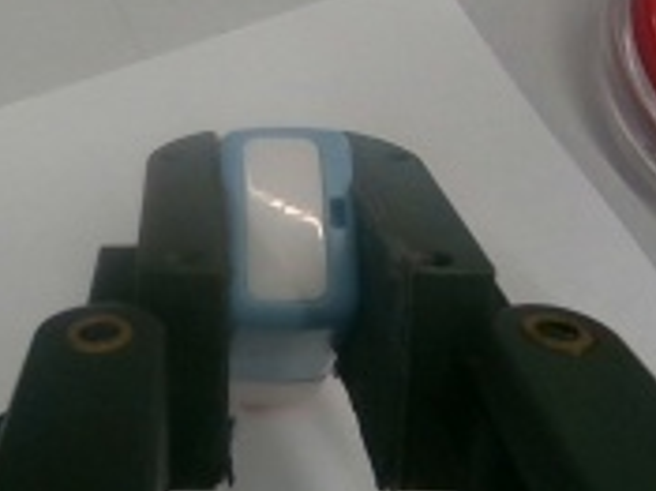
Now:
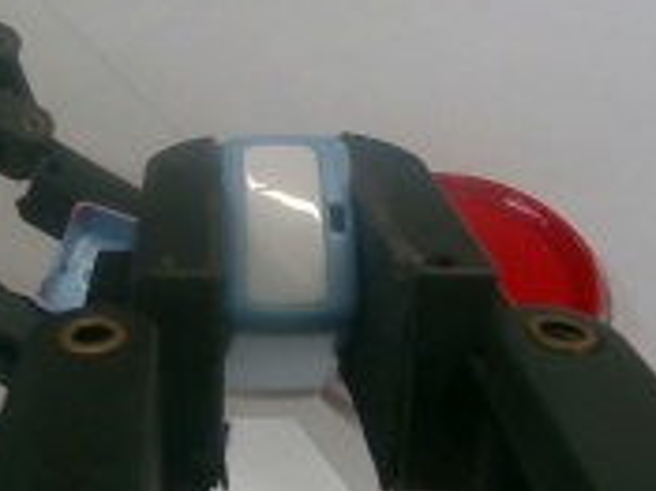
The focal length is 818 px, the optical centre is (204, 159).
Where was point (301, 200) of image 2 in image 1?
moved
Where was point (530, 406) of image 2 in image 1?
on the gripper
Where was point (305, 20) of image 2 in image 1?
out of view
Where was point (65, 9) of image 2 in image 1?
out of view
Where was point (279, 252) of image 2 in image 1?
moved
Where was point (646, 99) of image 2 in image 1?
out of view
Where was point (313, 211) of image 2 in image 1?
moved
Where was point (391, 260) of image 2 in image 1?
on the gripper
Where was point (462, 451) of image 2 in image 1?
on the gripper
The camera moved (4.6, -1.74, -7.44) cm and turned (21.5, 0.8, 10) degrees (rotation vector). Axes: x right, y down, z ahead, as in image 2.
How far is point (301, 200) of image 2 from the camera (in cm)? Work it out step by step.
In image 1: it moved, so can't triangulate
Depth by eye: about 9.0 cm
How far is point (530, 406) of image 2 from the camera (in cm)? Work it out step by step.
In image 1: it moves with the camera, so can't triangulate
Depth by eye: about 6.3 cm
